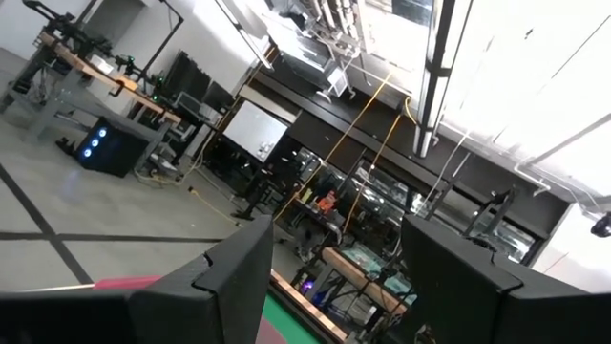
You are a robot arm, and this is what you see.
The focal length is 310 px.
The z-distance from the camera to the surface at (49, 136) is 2.84 m.
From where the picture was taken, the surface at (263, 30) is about 4.65 m away.
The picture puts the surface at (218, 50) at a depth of 4.79 m.
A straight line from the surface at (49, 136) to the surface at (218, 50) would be 2.70 m long.
